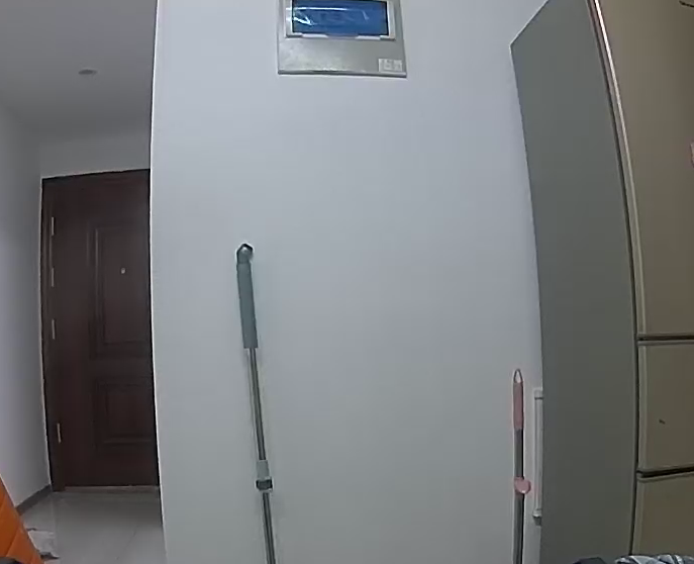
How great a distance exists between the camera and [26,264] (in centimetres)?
370.6

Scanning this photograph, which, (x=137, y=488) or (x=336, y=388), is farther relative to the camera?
(x=137, y=488)

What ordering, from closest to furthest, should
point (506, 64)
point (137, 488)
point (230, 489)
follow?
point (230, 489) < point (506, 64) < point (137, 488)

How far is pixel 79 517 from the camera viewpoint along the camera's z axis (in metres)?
3.146

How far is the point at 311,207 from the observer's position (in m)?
1.503

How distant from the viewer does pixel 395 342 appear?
4.888ft

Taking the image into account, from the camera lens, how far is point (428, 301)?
1512mm

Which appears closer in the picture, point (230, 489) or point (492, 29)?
point (230, 489)

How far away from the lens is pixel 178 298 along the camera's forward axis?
143.5cm

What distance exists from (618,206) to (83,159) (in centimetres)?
378.2

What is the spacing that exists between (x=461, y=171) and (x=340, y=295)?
448 mm

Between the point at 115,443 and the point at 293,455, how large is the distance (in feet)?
9.290

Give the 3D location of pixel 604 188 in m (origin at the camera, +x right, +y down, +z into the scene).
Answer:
(0.520, -0.202, 1.176)

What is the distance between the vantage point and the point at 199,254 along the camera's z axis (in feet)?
4.772

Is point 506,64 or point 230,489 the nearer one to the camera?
point 230,489

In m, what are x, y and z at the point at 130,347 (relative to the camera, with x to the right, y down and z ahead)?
(-1.411, 0.404, 3.879)

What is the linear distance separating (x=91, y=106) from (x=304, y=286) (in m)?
2.806

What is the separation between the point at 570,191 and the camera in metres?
1.332

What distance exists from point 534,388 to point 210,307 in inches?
32.71

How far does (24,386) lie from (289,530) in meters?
2.874

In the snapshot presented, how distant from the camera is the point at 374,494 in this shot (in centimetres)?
143.9

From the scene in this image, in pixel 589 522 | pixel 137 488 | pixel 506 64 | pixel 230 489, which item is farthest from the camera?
pixel 137 488

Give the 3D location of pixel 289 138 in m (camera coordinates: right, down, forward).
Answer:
(-0.138, -0.358, 1.516)
